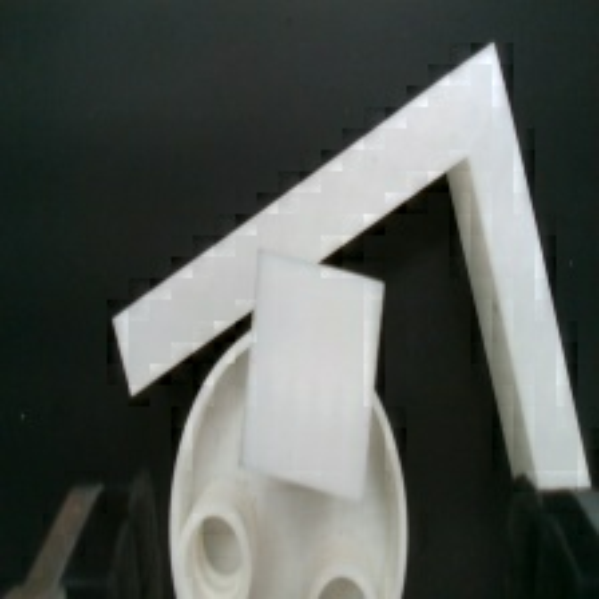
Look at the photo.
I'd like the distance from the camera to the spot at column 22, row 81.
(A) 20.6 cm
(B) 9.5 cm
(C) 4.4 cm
A
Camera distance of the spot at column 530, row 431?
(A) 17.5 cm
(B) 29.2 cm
A
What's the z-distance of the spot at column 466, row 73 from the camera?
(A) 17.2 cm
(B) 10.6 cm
A
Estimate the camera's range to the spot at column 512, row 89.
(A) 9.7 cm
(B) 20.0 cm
B
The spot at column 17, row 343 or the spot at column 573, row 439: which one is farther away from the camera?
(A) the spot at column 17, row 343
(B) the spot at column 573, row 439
A
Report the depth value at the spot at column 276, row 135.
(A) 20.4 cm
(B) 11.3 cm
A
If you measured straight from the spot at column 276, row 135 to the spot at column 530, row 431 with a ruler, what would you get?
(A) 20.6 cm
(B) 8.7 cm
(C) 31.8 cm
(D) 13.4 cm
D
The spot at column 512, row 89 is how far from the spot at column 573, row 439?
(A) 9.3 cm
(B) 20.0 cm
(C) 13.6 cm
A
